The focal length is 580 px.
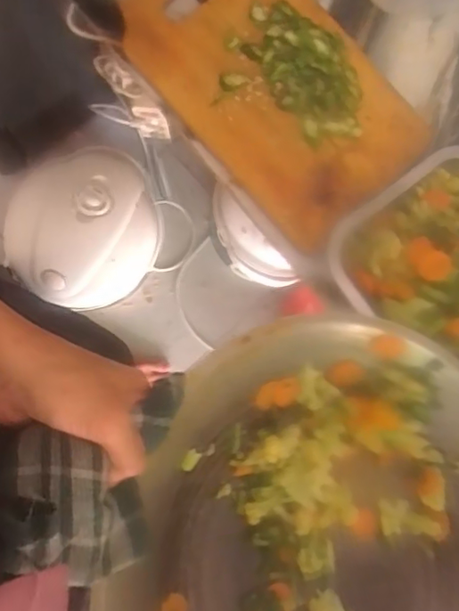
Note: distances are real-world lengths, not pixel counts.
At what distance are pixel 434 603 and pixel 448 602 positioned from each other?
0.037ft

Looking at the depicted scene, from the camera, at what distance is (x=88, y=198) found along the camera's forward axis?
0.963 meters

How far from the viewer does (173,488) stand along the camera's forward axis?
1.409ft

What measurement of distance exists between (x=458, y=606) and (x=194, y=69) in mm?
502

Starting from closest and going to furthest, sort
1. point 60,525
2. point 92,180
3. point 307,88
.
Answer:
point 60,525, point 307,88, point 92,180

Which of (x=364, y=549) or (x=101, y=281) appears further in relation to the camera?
(x=101, y=281)

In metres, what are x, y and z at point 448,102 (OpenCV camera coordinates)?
(0.216, -0.200, 0.551)

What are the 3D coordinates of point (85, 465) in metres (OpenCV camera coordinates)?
(-0.078, 0.085, 0.325)

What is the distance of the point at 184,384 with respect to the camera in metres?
0.395

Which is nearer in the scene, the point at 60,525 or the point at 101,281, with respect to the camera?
the point at 60,525

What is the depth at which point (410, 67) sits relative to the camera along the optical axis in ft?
1.784

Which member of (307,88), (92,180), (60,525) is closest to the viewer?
(60,525)

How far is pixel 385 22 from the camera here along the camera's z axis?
0.539 m

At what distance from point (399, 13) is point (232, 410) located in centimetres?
40.6

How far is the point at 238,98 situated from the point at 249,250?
1.707 ft

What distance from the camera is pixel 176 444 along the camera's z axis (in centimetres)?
41.9

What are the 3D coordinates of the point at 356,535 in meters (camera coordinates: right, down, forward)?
(0.107, 0.192, 0.516)

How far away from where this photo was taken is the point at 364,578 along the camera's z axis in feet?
1.670

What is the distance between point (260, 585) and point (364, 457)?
135 millimetres

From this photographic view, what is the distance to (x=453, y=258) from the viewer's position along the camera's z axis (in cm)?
47.2

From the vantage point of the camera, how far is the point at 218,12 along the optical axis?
50.4 cm

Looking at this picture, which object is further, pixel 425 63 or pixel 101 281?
pixel 101 281

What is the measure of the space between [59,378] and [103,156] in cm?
76.9
